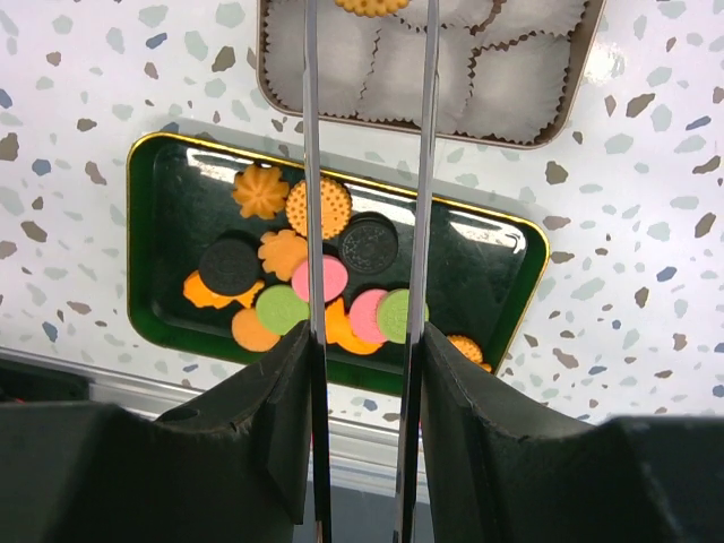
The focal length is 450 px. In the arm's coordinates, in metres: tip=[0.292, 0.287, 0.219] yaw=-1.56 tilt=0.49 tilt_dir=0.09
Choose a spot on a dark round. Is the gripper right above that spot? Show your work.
Dark round: pixel (368, 242)
Where the gripper would land: (380, 201)
Error right in the image ~ -0.008 m
Error up in the image ~ -0.029 m
Image right, in the arm's axes = (cos(yaw), sin(yaw)) = (cos(-1.56), sin(-1.56)) = (0.011, -1.000)
Image up, in the arm's axes = (-sin(yaw), cos(yaw)) = (1.000, 0.011)
Move = error right * image right + error up * image up = -0.008 * (0.011, -1.000) + (-0.029) * (1.000, 0.011) = (-0.029, 0.008) m
Goal = tip + move = (0.292, 0.287) + (-0.029, 0.008) = (0.263, 0.295) m
Distance to move = sqrt((-0.029)**2 + 0.008**2) = 0.030 m
Lined up (within 0.02 m)? 0.030 >= 0.02, so no
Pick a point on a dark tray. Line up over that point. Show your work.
Dark tray: pixel (489, 255)
Where the gripper would land: (380, 201)
Error right in the image ~ 0.088 m
Error up in the image ~ -0.043 m
Image right, in the arm's axes = (cos(yaw), sin(yaw)) = (cos(-1.56), sin(-1.56)) = (0.011, -1.000)
Image up, in the arm's axes = (-sin(yaw), cos(yaw)) = (1.000, 0.011)
Move = error right * image right + error up * image up = 0.088 * (0.011, -1.000) + (-0.043) * (1.000, 0.011) = (-0.042, -0.088) m
Goal = tip + move = (0.292, 0.287) + (-0.042, -0.088) = (0.250, 0.199) m
Distance to move = sqrt((-0.042)**2 + (-0.088)**2) = 0.098 m
Already lined up (within 0.02 m)? 0.098 >= 0.02, so no
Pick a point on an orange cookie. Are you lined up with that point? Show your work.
Orange cookie: pixel (260, 192)
Where the gripper would land: (380, 201)
Error right in the image ~ -0.087 m
Error up in the image ~ 0.008 m
Image right, in the arm's axes = (cos(yaw), sin(yaw)) = (cos(-1.56), sin(-1.56)) = (0.011, -1.000)
Image up, in the arm's axes = (-sin(yaw), cos(yaw)) = (1.000, 0.011)
Move = error right * image right + error up * image up = -0.087 * (0.011, -1.000) + 0.008 * (1.000, 0.011) = (0.007, 0.087) m
Goal = tip + move = (0.292, 0.287) + (0.007, 0.087) = (0.299, 0.374) m
Distance to move = sqrt(0.007**2 + 0.087**2) = 0.087 m
Lined up (within 0.02 m)? 0.087 >= 0.02, so no
